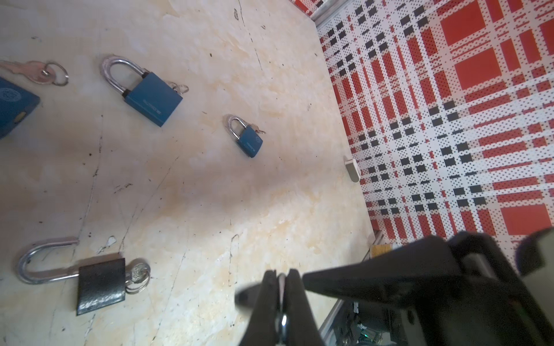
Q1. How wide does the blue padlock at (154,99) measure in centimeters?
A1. 4.2 cm

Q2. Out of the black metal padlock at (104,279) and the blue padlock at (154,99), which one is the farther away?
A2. The blue padlock

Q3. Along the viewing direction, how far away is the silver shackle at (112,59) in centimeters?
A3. 19.9 cm

